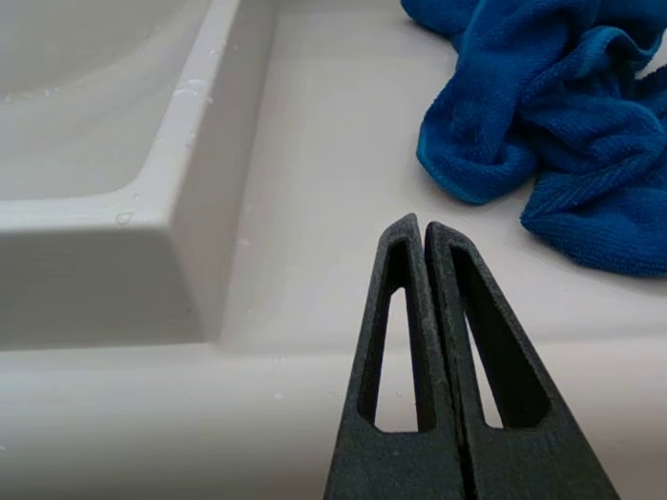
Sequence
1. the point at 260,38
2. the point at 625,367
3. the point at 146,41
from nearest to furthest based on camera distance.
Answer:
1. the point at 625,367
2. the point at 260,38
3. the point at 146,41

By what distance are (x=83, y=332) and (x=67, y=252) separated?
0.04 metres

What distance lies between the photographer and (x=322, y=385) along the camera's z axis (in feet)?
0.67

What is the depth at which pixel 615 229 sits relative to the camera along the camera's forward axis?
229mm

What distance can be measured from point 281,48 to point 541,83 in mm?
203

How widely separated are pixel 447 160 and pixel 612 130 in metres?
0.07

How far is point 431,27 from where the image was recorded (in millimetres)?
415

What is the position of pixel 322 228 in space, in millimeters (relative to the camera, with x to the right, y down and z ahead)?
(-4, -9, 271)

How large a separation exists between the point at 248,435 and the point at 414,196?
13.7 cm

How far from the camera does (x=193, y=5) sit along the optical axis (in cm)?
44.9

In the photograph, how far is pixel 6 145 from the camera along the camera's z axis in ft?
1.51

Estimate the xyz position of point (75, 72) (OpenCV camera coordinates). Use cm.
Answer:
(-19.2, -13.3, 48.1)

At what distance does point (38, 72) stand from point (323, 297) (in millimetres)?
360

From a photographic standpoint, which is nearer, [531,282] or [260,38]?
[531,282]

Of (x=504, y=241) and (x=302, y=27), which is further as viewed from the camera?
(x=302, y=27)

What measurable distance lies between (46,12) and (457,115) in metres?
0.34

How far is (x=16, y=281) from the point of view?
20.2 centimetres

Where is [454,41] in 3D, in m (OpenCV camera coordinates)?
(0.079, -0.135, 0.394)

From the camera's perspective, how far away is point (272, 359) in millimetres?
213

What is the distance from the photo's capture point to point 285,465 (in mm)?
199

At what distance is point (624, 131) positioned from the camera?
24.4 centimetres

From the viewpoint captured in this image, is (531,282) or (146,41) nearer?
(531,282)

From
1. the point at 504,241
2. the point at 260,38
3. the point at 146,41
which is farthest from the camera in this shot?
the point at 146,41
